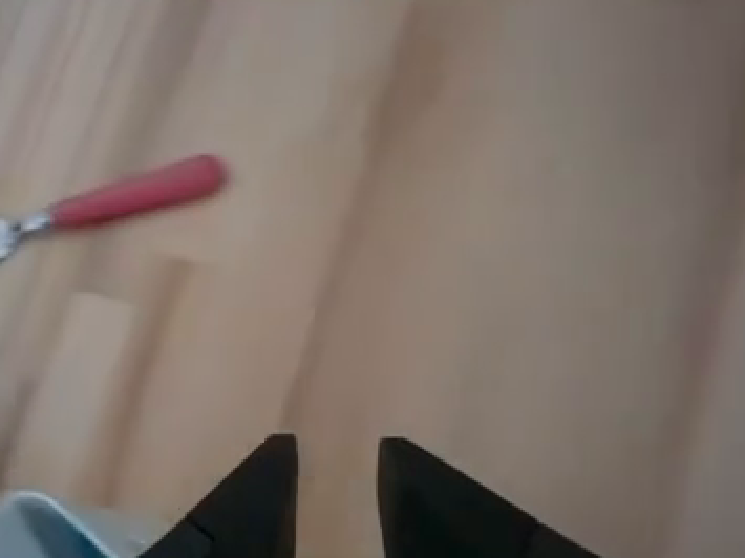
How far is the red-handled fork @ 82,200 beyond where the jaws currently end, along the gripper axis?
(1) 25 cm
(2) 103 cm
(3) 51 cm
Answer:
1
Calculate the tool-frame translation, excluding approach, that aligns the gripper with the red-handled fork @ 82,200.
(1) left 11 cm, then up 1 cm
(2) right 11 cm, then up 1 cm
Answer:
1
